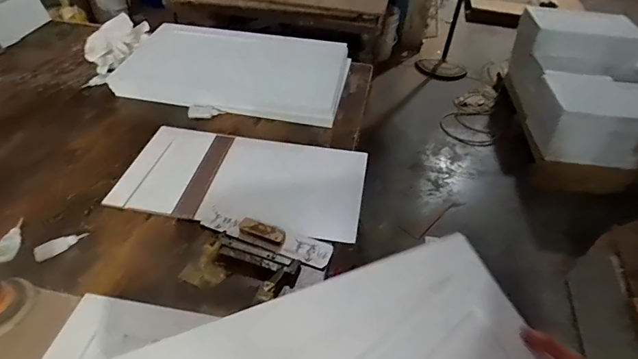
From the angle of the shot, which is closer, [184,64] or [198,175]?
[198,175]

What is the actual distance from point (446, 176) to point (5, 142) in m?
2.32

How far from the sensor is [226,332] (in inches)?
17.67

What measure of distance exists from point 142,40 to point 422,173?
187.1cm

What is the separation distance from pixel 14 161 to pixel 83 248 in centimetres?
61.3

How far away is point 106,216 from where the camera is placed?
87.1 centimetres

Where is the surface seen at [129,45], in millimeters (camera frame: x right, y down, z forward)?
(-674, -477, 1440)

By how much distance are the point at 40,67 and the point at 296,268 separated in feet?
4.05

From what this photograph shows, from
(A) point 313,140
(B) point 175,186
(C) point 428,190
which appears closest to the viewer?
(B) point 175,186

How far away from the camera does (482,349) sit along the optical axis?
0.50 m

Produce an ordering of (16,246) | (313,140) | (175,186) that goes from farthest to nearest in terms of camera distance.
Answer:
(313,140) > (175,186) > (16,246)

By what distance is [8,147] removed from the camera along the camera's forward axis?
47.72 inches

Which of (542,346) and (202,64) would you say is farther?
(202,64)

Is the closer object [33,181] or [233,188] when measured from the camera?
[233,188]

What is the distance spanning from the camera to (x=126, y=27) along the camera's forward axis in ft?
4.79

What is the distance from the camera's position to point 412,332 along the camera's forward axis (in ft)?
1.65

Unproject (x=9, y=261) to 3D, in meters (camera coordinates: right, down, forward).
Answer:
(-0.609, 0.161, 0.796)

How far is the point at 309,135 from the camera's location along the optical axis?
123.6 cm

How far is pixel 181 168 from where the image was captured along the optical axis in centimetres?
109.9

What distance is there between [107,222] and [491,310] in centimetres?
75.8

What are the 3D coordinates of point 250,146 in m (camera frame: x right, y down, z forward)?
(-0.193, -0.091, 1.133)

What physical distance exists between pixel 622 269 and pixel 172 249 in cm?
206.9

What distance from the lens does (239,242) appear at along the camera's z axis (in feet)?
2.69
